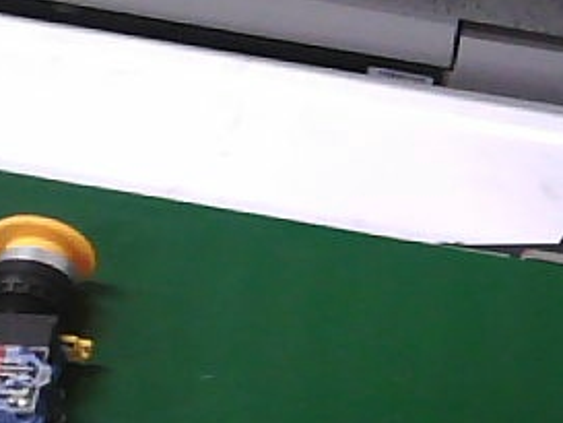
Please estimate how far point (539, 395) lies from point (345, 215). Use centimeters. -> approx 17cm
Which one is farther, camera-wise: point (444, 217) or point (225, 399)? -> The more distant is point (444, 217).
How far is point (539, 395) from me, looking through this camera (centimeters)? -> Somewhere near 36cm.
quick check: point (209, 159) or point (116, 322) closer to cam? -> Point (116, 322), I think.
